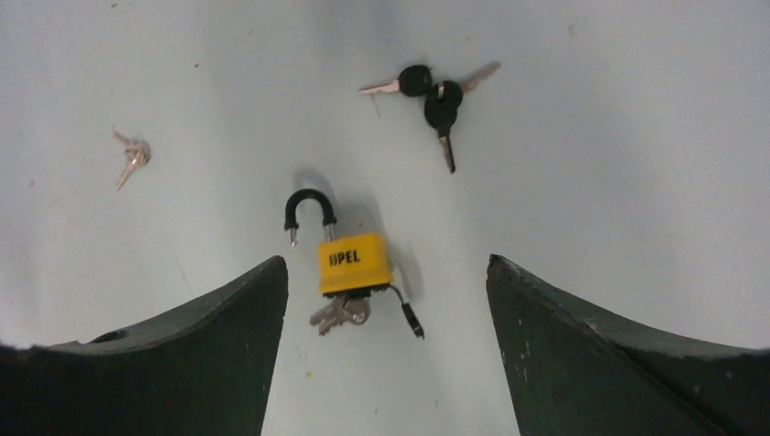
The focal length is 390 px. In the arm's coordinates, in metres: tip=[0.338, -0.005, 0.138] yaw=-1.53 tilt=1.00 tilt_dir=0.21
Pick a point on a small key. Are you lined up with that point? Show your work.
Small key: at (412, 82)
Where the gripper would land if lowered vertically: (434, 261)
Offset right in the image ≈ -0.013 m
Offset up in the image ≈ 0.125 m
Image right, in the arm's axes = (cos(yaw), sin(yaw)) = (cos(-1.53), sin(-1.53)) = (0.041, -0.999)
Image up, in the arm's axes = (-sin(yaw), cos(yaw)) = (0.999, 0.041)
Move = offset right × image right + offset up × image up = -0.013 × (0.041, -0.999) + 0.125 × (0.999, 0.041) = (0.124, 0.018) m
Target = tip + move = (0.338, -0.005) + (0.124, 0.018) = (0.462, 0.013) m
Length of the move = √(0.124² + 0.018²) = 0.125 m
Lined up (within 0.02 m)? 0.125 ≥ 0.02, so no
